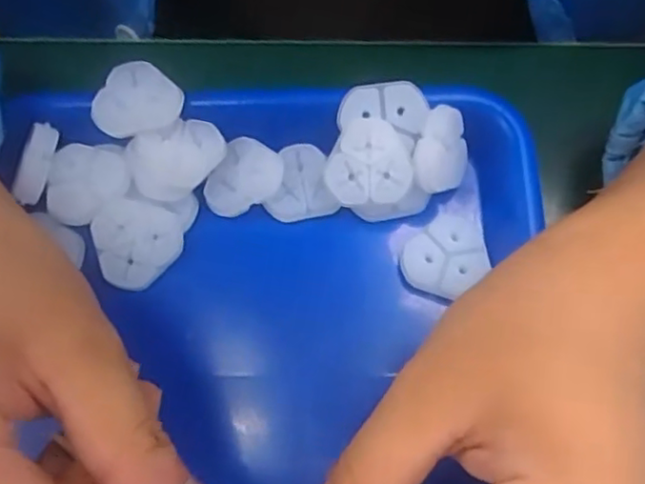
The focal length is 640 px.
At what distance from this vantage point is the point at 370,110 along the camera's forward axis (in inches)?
10.77

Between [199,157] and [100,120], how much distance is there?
0.143 feet

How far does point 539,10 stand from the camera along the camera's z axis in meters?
0.303

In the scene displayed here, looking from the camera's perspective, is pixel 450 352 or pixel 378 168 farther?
pixel 378 168

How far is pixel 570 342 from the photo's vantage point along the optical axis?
0.165 metres

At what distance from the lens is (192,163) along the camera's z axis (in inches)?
10.95

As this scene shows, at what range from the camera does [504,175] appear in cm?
27.3

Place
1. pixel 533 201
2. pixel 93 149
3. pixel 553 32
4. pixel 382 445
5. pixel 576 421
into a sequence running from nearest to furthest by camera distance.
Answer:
pixel 576 421 → pixel 382 445 → pixel 533 201 → pixel 93 149 → pixel 553 32

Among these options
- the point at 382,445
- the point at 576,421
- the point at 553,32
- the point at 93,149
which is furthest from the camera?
the point at 553,32

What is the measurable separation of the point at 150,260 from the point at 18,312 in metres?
0.101

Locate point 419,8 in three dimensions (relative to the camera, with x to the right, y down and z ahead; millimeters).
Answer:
(55, -131, 360)

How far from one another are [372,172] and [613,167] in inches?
3.89

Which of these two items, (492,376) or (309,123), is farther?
(309,123)

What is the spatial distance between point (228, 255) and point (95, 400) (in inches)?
8.33

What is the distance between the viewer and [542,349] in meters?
0.166

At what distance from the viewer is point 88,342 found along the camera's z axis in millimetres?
180

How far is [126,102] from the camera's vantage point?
0.908 ft

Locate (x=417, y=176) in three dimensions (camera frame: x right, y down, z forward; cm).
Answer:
(4.0, -2.7, 26.6)

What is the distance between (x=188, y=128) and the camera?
0.282m

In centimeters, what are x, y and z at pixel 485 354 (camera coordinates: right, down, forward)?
(4.4, 3.0, 17.2)

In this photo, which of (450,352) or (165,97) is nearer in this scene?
(450,352)

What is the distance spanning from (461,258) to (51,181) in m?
0.179

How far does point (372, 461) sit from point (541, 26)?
0.242 meters
